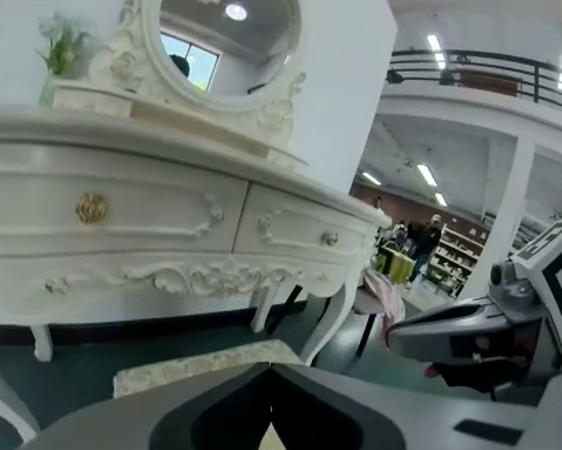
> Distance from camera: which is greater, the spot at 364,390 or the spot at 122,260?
the spot at 122,260
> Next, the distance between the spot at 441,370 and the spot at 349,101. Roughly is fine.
approx. 113 centimetres
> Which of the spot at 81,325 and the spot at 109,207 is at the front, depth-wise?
the spot at 109,207
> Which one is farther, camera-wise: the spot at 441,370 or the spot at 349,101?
the spot at 349,101
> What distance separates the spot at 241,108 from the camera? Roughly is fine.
approx. 62 centimetres
